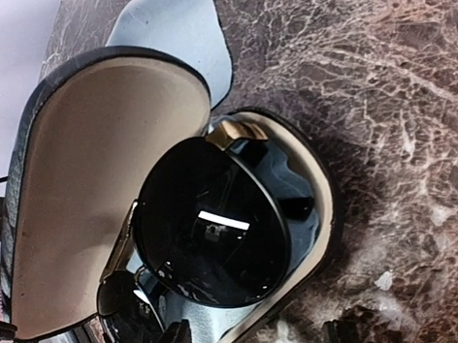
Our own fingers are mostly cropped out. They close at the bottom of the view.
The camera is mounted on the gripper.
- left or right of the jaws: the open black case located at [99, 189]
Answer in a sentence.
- Pretty sure it's left.
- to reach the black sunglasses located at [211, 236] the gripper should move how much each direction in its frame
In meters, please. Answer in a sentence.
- The move is 0.013m to the left, 0.027m up and 0.017m forward.
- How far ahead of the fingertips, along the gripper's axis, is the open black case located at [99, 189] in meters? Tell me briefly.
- Approx. 0.025m.
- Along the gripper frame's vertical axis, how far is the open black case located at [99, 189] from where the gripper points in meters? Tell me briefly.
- A correction of 0.038m up.
